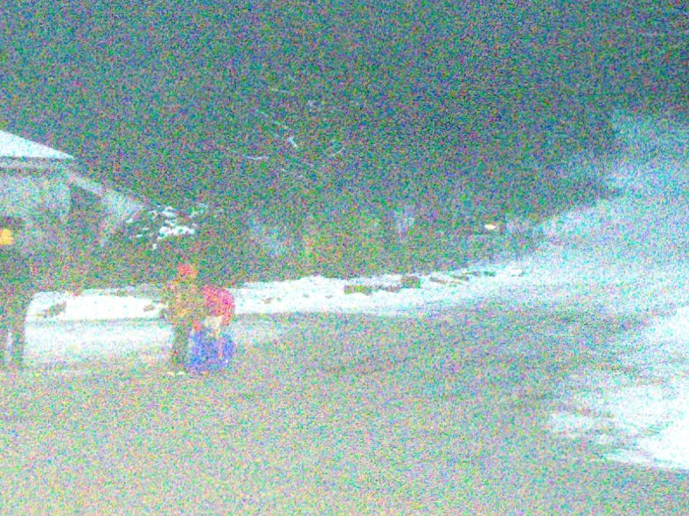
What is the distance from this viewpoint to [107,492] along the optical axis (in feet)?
61.4

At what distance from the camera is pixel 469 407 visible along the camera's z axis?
29.6 m

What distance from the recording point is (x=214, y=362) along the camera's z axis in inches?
1405

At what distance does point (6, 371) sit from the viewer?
1392 inches

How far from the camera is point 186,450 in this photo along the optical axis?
911 inches

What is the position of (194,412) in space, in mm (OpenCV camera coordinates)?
(-1428, 1474, 28629)

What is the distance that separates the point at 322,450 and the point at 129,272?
39.4 meters

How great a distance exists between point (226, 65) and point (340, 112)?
284 centimetres

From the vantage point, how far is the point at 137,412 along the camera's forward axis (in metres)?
28.6

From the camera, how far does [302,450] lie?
896 inches

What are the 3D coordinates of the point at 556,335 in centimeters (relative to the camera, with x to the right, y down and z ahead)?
(318, 116, 4531)

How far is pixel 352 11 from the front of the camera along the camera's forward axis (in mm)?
68427

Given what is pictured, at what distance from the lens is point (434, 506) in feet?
59.3

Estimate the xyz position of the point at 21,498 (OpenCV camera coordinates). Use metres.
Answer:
(-1.91, 1.42, 17.69)
